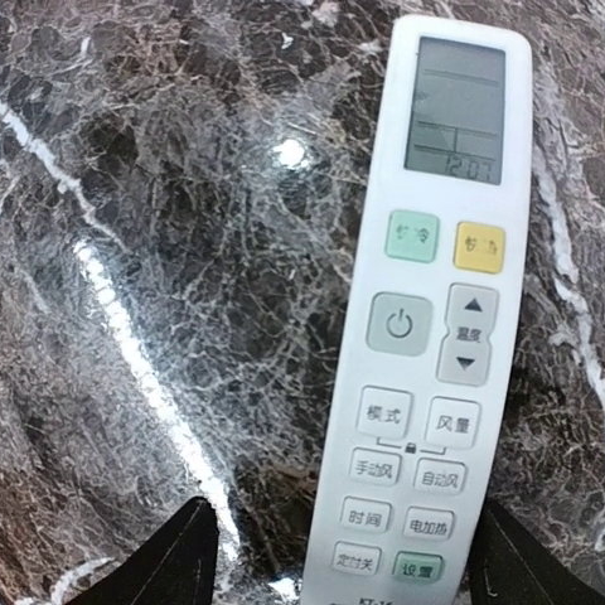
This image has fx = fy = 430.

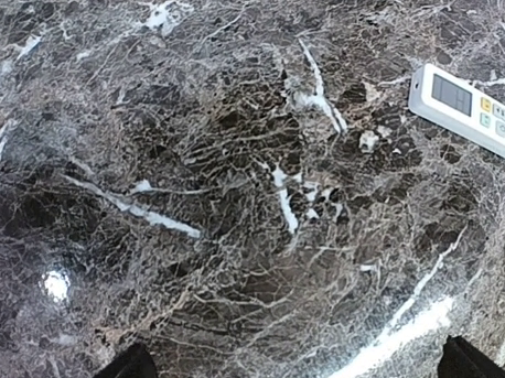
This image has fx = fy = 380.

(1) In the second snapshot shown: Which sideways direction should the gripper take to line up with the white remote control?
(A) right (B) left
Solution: (A) right
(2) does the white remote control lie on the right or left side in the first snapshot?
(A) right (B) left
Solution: (A) right
